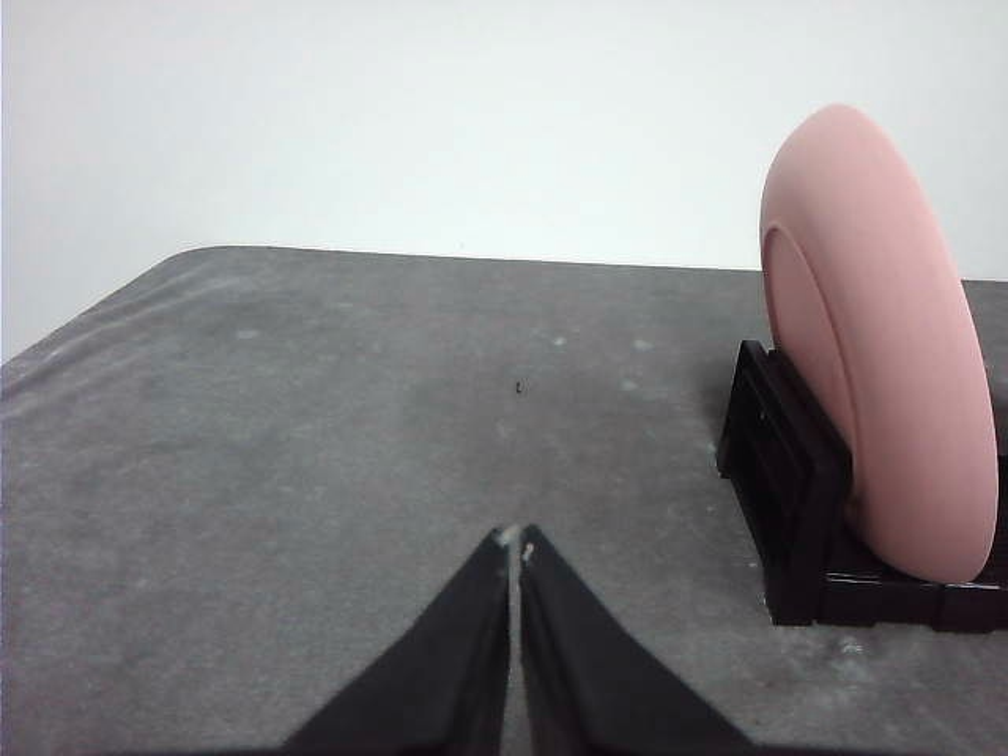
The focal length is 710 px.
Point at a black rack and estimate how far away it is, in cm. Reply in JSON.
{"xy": [781, 452], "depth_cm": 30.8}
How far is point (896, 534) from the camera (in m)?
0.26
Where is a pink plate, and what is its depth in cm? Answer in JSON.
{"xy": [867, 300], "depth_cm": 23.3}
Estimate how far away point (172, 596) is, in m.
0.30
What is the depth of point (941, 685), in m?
0.28
